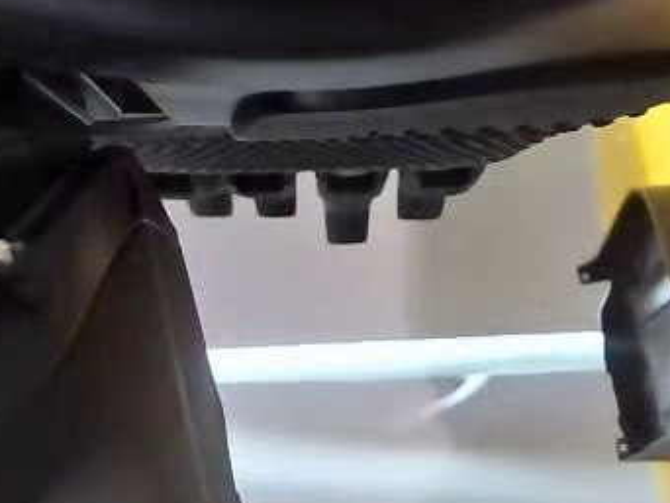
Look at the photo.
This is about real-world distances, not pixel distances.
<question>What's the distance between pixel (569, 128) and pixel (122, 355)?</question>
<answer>approximately 5.9 cm</answer>
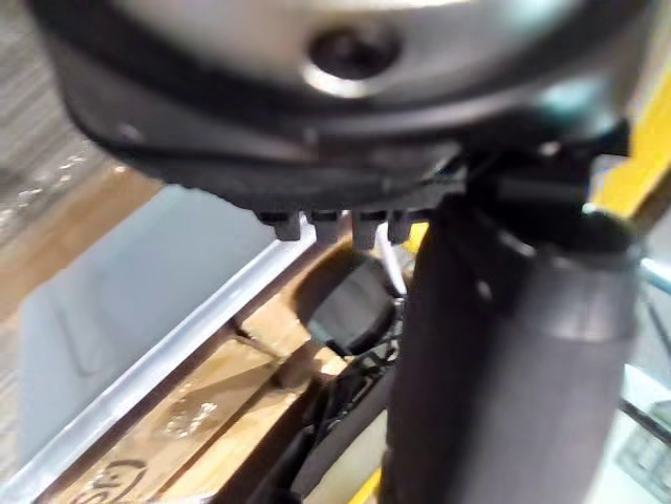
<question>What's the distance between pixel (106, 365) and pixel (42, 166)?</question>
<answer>approximately 49.3 cm</answer>
